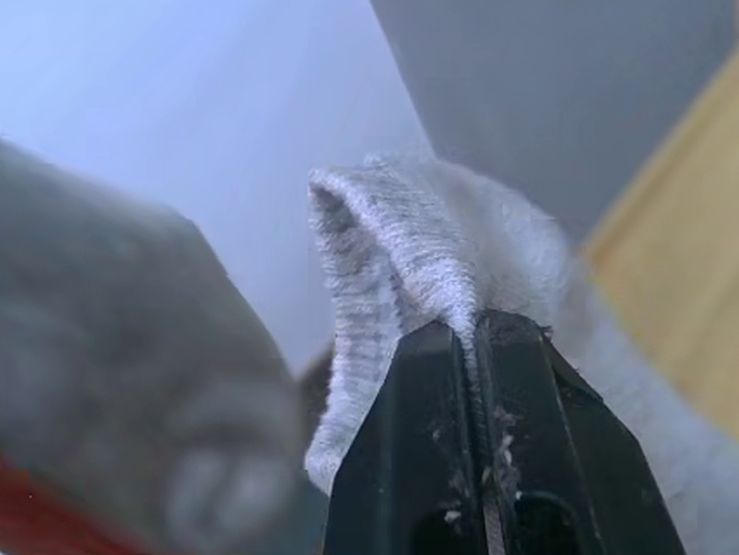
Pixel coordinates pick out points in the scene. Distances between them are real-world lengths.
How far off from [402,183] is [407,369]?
44 mm

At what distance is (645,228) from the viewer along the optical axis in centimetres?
27.4

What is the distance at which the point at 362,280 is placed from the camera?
12.3 centimetres

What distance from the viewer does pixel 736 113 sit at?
29.2 centimetres

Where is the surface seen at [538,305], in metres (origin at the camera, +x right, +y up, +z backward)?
(0.032, -0.005, -0.125)

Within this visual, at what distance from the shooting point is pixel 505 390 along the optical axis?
2.93 inches

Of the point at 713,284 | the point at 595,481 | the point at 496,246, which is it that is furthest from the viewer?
the point at 713,284

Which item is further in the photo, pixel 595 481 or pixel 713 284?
pixel 713 284

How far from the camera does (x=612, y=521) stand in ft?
0.20

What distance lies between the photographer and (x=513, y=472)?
6.3cm

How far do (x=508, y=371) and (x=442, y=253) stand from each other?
3.2 centimetres

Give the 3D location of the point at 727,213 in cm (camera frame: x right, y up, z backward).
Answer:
(14.3, 2.6, -26.3)

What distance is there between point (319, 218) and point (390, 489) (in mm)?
71

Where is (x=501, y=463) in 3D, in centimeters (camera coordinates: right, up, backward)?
(1.3, -1.8, -6.5)

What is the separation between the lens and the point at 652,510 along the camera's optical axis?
0.206 ft

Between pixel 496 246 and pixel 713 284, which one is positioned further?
pixel 713 284

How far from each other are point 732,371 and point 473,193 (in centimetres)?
14.6

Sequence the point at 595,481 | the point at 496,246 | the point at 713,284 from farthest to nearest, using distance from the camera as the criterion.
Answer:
the point at 713,284 → the point at 496,246 → the point at 595,481

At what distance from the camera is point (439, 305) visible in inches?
3.99

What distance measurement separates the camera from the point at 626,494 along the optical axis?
2.52 inches

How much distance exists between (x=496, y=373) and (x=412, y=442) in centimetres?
1.4

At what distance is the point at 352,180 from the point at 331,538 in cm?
6.8
